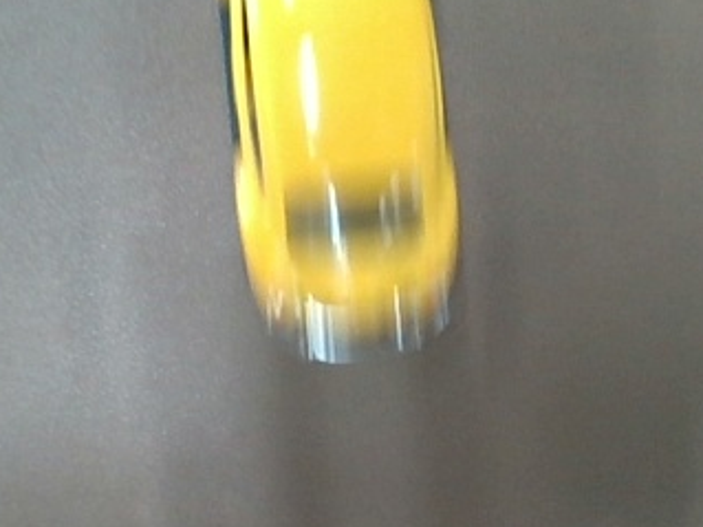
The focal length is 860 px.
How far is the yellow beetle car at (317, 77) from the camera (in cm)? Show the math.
True size ~ 3.6 cm
Opposite edges: (229, 85), (440, 68)
Size in pixels = sqrt((440 - 229)**2 + (85 - 68)**2) = 212 px
Distance = focal length * true size / size in pixels = 860 * 3.6 / 212 = 14.6 cm
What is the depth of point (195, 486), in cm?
18.7
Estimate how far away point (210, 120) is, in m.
0.178
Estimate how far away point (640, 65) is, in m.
0.176
